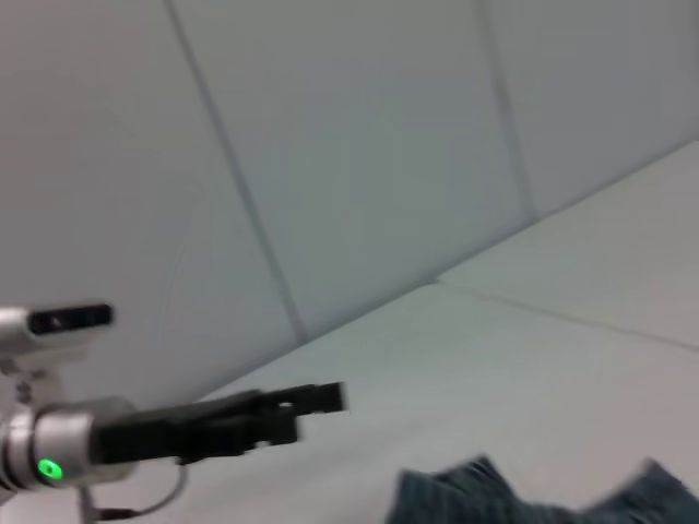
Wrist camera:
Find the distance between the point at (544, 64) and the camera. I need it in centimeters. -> 95 centimeters from the camera.
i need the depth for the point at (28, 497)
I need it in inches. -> The depth is 29 inches.
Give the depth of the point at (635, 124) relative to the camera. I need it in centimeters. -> Roughly 103 centimeters from the viewpoint.
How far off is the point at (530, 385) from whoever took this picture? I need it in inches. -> The point at (530, 385) sits about 22 inches away.
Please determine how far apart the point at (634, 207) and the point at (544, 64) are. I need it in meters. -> ~0.24 meters
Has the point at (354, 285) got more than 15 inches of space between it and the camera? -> yes
